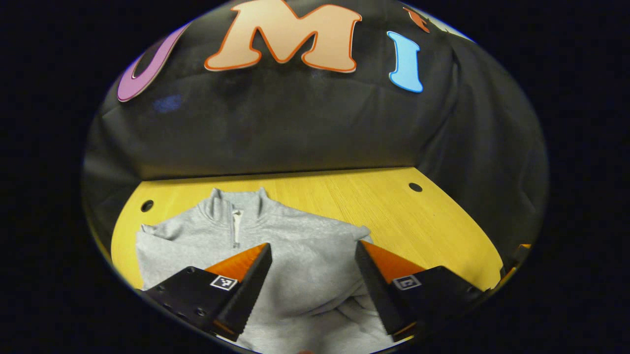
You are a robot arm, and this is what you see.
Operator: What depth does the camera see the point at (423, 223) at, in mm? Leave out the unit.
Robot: 326
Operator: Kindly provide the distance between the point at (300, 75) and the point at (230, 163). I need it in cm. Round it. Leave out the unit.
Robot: 30
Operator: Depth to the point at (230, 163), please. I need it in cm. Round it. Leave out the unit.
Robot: 38
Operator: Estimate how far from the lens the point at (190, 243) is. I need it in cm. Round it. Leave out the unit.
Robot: 20
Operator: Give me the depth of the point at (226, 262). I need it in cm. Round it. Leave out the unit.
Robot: 9
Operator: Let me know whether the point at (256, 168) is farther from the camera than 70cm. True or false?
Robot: False
